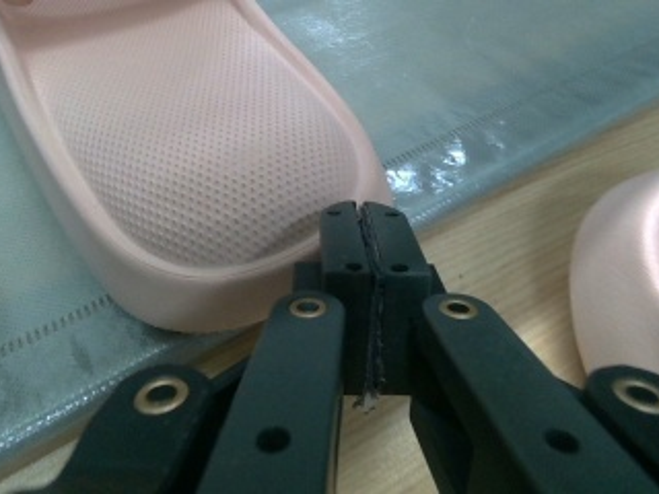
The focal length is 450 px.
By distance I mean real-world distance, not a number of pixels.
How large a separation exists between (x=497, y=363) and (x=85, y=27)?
160 millimetres

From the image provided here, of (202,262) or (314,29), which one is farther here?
(314,29)

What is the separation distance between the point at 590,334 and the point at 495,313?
0.061 metres

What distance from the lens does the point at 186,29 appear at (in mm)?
149

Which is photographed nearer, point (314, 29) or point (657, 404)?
point (657, 404)

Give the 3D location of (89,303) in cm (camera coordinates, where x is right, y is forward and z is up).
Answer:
(-6.9, 12.7, -1.6)

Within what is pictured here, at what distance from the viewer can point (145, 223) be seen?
107 mm

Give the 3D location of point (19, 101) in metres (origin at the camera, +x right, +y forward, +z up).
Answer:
(-0.087, 0.124, 0.041)

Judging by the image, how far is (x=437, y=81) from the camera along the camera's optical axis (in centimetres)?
18.6

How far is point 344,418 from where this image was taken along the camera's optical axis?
11.7cm

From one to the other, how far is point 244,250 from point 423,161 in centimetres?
8.3

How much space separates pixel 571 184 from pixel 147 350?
0.154 m

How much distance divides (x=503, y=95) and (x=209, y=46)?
118 mm

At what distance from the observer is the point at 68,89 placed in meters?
0.129

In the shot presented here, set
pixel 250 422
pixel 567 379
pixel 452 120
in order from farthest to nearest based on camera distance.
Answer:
pixel 452 120 > pixel 567 379 > pixel 250 422

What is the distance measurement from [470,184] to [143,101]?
10.8 cm

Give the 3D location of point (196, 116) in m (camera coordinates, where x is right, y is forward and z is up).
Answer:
(-0.038, 0.126, 0.037)

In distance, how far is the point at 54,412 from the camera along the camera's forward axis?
110 millimetres

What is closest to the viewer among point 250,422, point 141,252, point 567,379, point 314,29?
point 250,422

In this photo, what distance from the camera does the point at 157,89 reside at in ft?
0.432

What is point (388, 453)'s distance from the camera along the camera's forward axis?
0.114 metres

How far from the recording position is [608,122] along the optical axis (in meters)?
0.176

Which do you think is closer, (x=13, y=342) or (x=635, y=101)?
(x=13, y=342)
